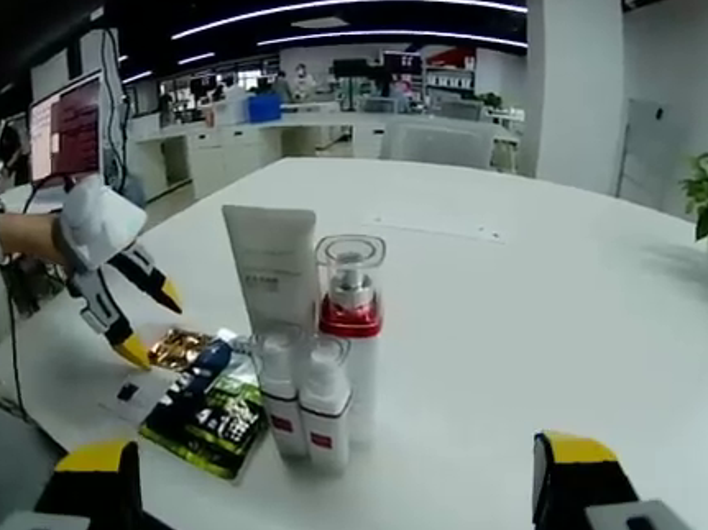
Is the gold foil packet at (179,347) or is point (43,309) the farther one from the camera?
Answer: point (43,309)
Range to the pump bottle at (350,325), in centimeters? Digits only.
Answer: 19.1
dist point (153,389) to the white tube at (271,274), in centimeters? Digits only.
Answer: 21.6
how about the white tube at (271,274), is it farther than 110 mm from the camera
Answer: Yep.
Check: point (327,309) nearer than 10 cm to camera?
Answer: Nope.
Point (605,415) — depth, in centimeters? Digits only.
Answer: 25.0
